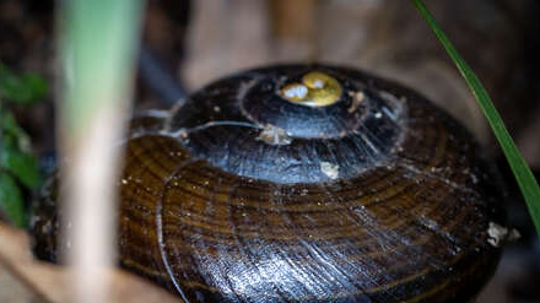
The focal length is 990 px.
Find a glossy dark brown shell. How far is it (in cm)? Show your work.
Location: (311, 216)
Endpoints: (46, 201), (498, 249)
Size in pixels = sqrt((498 - 46)**2 + (249 - 201)**2) = 455 px
Actual size ~ 6.0 cm
Depth = focal length * actual size / size in pixels = 990 * 6.0 / 455 = 13.1 cm
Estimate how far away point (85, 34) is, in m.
0.09
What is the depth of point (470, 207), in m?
0.14
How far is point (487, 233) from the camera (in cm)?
13.6
